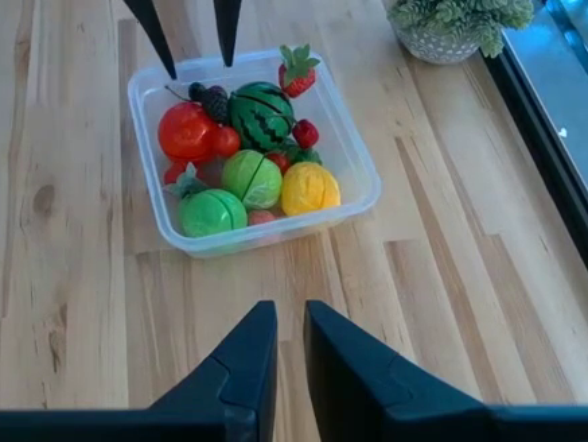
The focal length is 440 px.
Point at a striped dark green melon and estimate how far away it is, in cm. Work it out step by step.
Pixel: (260, 105)
Opposite edges: (261, 82), (261, 150)
Apparent span = 150 - 82 = 68 px
True span: about 6.1 cm
Depth = focal length * true span / apparent span = 440 * 6.1 / 68 = 39.5 cm
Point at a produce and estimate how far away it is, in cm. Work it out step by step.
Pixel: (310, 186)
Opposite edges: (282, 192), (336, 180)
Apparent span = sqrt((336 - 282)^2 + (192 - 180)^2) = 55 px
True span: about 4.8 cm
Depth = focal length * true span / apparent span = 440 * 4.8 / 55 = 38.4 cm
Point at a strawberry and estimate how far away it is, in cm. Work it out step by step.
Pixel: (298, 65)
Opposite edges: (279, 71), (314, 71)
Apparent span = 314 - 279 = 35 px
True span: about 3.1 cm
Depth = focal length * true span / apparent span = 440 * 3.1 / 35 = 39.0 cm
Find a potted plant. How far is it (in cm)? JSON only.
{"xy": [444, 27], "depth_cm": 43.6}
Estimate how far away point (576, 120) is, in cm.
193.6
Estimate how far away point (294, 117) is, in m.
0.396
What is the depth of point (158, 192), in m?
0.346
